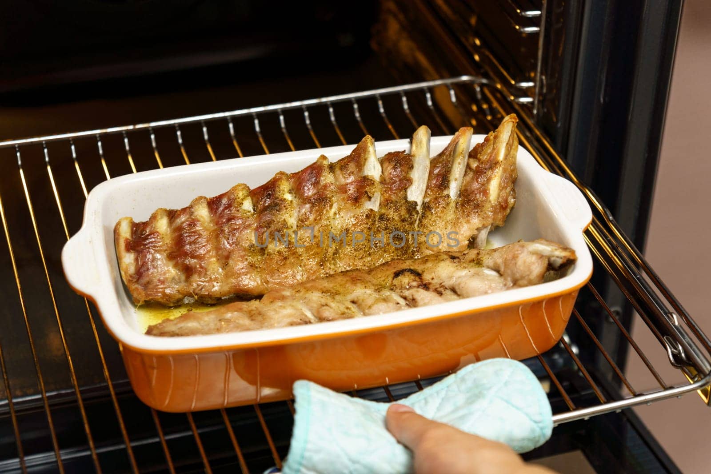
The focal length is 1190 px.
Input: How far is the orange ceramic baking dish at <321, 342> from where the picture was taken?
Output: 76.1 centimetres
